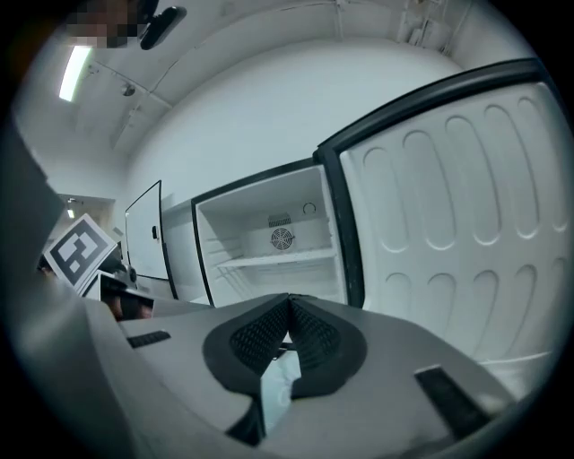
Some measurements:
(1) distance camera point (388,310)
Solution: roughly 15.7 centimeters
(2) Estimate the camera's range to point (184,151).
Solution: roughly 103.1 centimeters
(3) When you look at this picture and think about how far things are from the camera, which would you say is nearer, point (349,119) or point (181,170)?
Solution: point (349,119)
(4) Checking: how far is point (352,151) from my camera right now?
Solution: roughly 17.9 centimeters
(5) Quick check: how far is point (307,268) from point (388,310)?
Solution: roughly 34.1 centimeters
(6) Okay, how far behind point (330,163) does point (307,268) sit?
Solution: roughly 28.1 centimeters
